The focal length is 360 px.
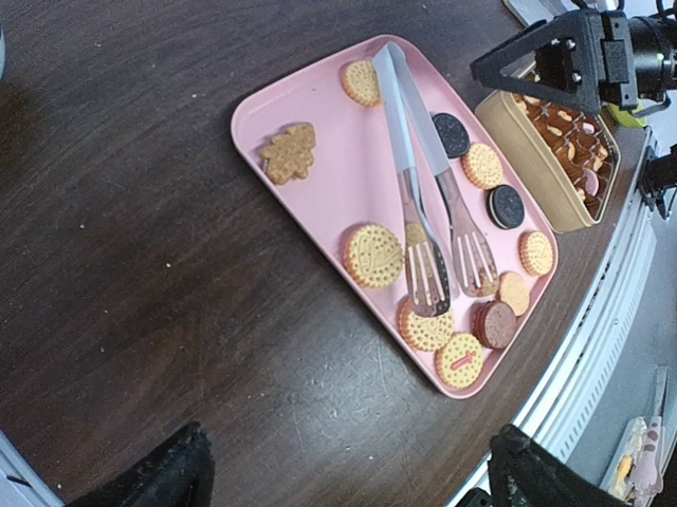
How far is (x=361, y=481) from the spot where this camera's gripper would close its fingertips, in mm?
194

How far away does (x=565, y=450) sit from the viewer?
0.337 meters

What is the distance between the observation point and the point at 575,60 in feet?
0.522

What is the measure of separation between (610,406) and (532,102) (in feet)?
1.379

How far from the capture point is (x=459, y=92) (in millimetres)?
348

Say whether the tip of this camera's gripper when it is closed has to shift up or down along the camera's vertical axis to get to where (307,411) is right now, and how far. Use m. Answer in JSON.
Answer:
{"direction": "down", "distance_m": 0.053}

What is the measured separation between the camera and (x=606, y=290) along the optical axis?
0.408 meters

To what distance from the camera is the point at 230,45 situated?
258 millimetres

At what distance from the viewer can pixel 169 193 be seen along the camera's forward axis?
22.7 centimetres

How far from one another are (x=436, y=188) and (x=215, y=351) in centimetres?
22.7

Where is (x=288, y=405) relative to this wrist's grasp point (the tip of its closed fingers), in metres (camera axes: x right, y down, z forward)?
(-0.043, 0.047, 0.144)

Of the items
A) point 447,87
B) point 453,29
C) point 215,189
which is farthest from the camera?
point 453,29

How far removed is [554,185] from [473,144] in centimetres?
10.0

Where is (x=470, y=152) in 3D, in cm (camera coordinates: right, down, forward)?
(11.8, -10.8, 31.9)

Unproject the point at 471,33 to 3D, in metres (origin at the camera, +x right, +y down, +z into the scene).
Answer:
(0.162, -0.303, 0.381)

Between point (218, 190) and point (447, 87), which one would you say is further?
point (447, 87)

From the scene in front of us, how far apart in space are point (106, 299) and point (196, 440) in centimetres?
16.8

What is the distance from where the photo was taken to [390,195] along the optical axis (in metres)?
0.288

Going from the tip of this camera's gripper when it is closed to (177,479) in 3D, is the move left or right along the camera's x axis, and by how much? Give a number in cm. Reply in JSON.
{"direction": "left", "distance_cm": 4.4}

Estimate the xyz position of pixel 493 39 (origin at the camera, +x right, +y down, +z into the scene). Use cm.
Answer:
(20.2, -31.1, 39.8)

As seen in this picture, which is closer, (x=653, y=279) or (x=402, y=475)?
(x=402, y=475)

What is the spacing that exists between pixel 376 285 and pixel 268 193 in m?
0.104

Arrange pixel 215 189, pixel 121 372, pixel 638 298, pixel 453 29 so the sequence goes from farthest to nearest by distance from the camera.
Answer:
1. pixel 638 298
2. pixel 453 29
3. pixel 215 189
4. pixel 121 372

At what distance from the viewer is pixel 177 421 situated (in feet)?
0.677

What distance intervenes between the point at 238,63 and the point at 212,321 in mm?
210

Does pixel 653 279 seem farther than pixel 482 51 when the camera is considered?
Yes

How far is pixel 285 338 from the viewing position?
24.3 centimetres
